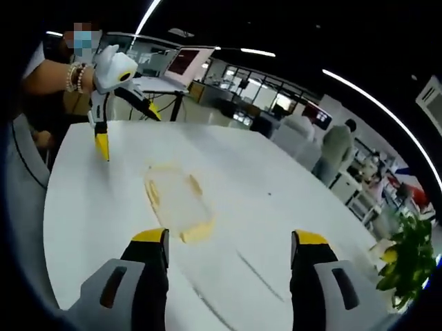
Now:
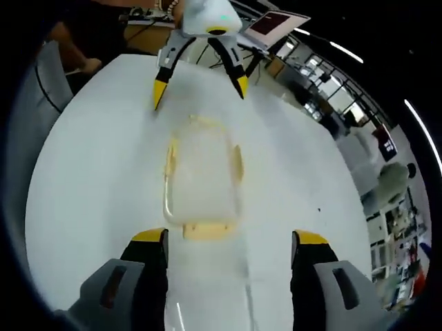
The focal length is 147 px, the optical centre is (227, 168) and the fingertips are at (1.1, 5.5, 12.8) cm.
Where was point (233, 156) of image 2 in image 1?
[191, 182]
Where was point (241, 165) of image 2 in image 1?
[198, 186]
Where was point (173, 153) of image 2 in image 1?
[152, 193]
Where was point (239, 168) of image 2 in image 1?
[197, 188]
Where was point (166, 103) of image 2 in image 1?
[123, 160]
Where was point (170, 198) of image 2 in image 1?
[162, 222]
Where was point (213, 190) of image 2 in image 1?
[187, 208]
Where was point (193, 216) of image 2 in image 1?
[181, 229]
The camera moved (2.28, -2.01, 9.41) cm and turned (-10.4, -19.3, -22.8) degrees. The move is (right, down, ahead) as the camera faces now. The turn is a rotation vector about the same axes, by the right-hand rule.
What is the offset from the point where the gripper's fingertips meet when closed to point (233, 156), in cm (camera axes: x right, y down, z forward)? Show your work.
Match in image 1: (191, 182)
Lens distortion: too large to triangulate
Depth by eye ≈ 23.0 cm
Right of the camera = (x - centre x) · depth / focal length = (233 - 227) · 23.0 / 147 = 0.9 cm
Down from the camera = (y - centre y) · depth / focal length = (156 - 168) · 23.0 / 147 = -1.9 cm
Offset = (right, down, depth) - fingertips = (0.9, -1.9, 23.0) - (1.1, 5.5, 12.8) = (-0.2, -7.4, 10.2) cm
Between the fingers? no
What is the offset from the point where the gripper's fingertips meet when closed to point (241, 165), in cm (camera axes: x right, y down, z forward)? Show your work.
Match in image 1: (198, 186)
Lens distortion: small
Corrected for the turn = (198, 186) rotated by (10.4, 19.3, 22.8) degrees = (248, 157)
Shift in y = 157 - 165 = -8 px, too small to triangulate
Depth by eye ≈ 20.5 cm
Right of the camera = (x - centre x) · depth / focal length = (241 - 227) · 20.5 / 147 = 2.0 cm
Down from the camera = (y - centre y) · depth / focal length = (165 - 168) · 20.5 / 147 = -0.4 cm
Offset = (right, down, depth) - fingertips = (2.0, -0.4, 20.5) - (1.1, 5.5, 12.8) = (0.9, -5.9, 7.7) cm
Between the fingers? no
